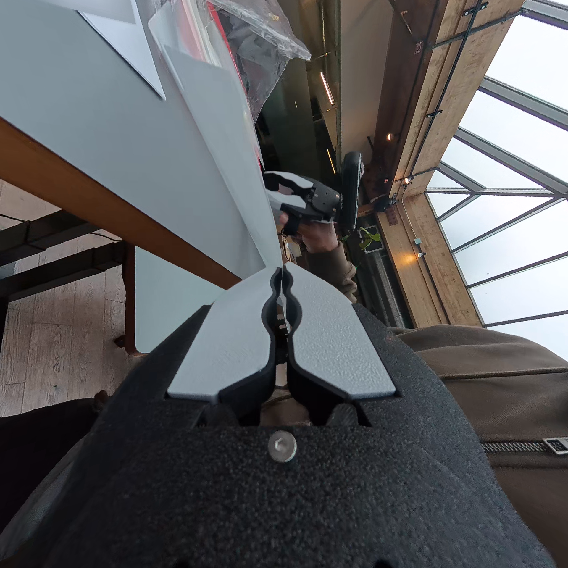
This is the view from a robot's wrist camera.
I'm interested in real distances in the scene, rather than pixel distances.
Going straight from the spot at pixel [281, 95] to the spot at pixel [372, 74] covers 164 cm.
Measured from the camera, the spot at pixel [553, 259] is 382 cm away.
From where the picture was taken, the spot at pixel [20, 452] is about 28 cm away.
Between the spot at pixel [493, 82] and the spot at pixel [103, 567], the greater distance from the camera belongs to the spot at pixel [493, 82].
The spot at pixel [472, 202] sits 495 cm from the camera.
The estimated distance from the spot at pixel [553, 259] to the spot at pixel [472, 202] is 178 cm.
